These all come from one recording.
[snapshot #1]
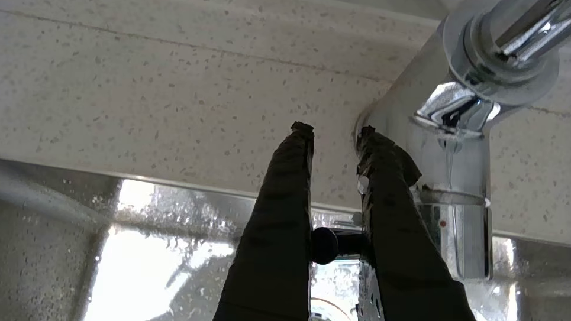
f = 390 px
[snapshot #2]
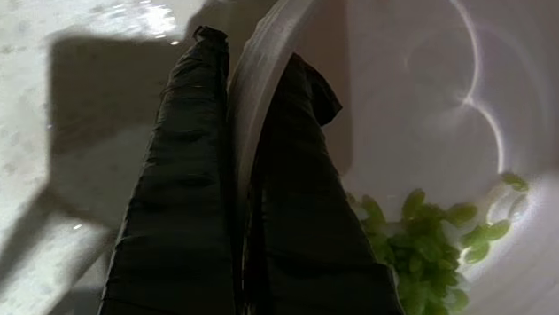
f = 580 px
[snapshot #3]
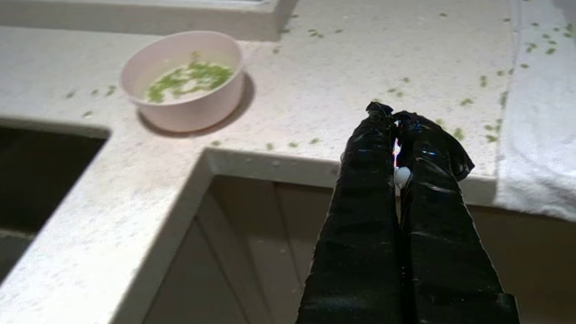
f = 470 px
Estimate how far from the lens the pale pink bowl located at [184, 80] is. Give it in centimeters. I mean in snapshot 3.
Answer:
50.3 cm.
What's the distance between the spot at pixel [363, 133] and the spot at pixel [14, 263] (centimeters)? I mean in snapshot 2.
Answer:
11.7 cm.
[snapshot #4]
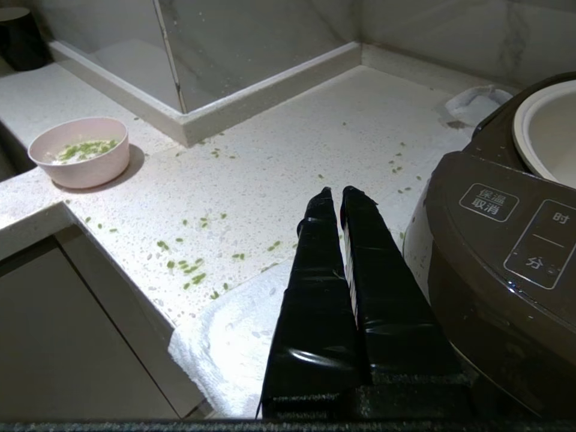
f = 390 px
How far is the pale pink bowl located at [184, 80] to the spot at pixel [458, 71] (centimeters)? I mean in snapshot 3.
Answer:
28.7 cm.
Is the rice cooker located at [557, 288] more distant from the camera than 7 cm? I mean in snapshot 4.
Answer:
Yes.
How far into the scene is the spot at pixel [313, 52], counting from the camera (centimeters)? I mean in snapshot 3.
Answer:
53.8 cm.
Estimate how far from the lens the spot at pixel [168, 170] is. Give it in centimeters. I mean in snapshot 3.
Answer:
44.0 cm.
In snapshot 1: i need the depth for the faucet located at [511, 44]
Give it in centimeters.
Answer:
12.6 cm.
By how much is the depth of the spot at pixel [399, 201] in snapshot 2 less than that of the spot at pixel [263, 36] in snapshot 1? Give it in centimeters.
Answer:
3.8 cm.
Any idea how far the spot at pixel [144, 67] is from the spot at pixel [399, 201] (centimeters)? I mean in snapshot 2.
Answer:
8.8 cm.
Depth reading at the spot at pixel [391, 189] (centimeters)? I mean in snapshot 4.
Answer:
48.6 cm.
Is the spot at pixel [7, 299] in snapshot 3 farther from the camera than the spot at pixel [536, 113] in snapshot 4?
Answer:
Yes.
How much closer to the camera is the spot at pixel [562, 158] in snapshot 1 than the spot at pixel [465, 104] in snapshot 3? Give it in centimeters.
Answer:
19.6 cm.
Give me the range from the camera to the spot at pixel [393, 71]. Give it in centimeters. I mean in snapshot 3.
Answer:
49.7 cm.
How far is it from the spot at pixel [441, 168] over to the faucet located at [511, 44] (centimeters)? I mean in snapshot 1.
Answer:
5.4 cm.
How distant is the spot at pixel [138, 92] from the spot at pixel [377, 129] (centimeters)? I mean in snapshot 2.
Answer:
7.2 cm.
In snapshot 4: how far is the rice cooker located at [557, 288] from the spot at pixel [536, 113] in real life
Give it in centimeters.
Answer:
21.7 cm.
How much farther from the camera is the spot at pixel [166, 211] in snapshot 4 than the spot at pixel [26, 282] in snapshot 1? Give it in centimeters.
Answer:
18.8 cm.
